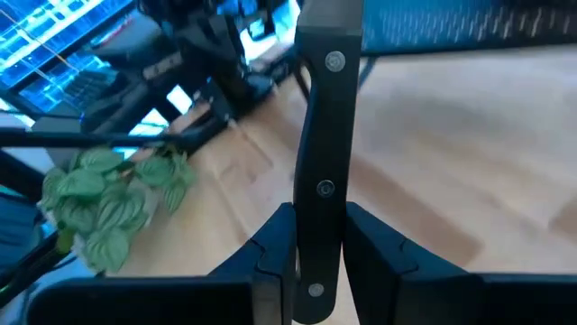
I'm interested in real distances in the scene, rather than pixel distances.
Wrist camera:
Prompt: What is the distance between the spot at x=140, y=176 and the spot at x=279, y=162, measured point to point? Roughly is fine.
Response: Roughly 21 cm.

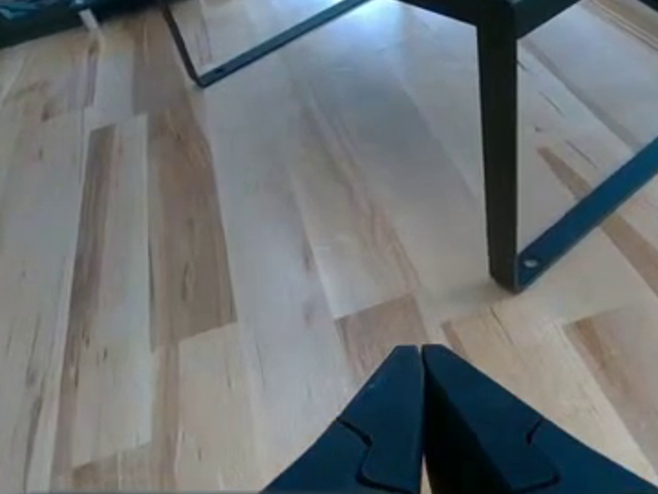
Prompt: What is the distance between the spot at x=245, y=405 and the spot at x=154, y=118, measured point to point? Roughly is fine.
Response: Roughly 27 cm.

